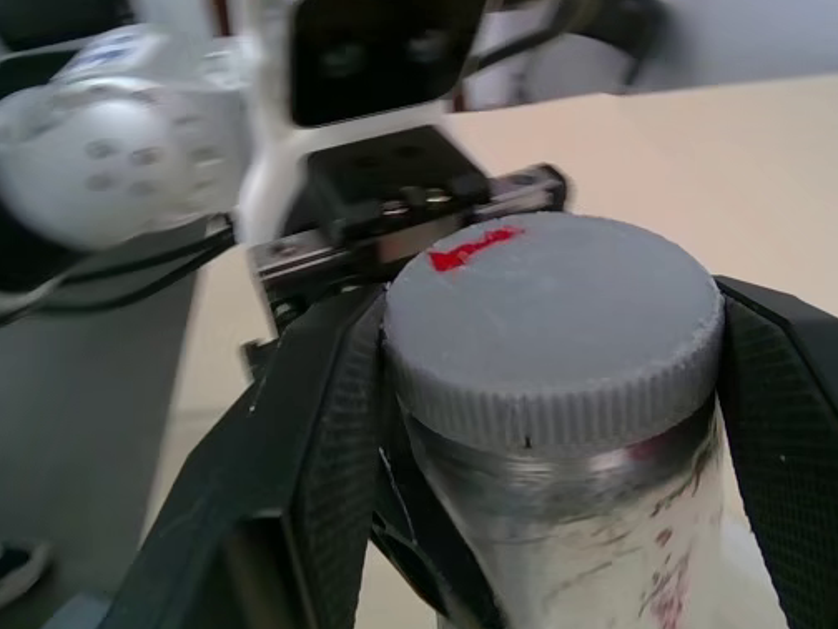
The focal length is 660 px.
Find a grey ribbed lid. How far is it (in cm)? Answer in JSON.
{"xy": [547, 335], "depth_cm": 8.5}
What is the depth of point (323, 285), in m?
0.13
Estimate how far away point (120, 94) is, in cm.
18.9
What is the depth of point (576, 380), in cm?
7.8
